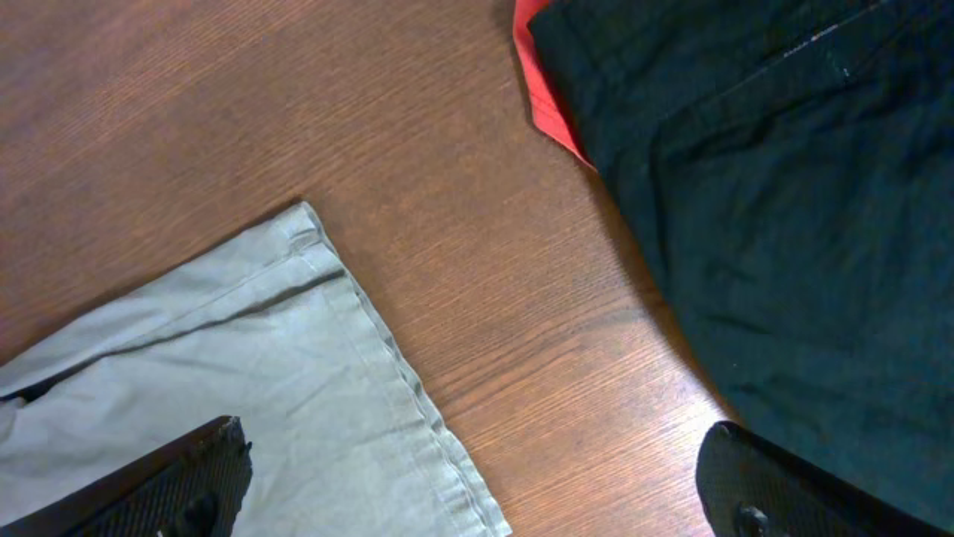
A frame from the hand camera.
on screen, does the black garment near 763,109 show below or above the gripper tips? above
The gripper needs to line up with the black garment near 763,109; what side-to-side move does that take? right by 15.5 cm
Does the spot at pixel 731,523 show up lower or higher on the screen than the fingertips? lower
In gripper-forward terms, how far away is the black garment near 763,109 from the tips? 19.9 cm
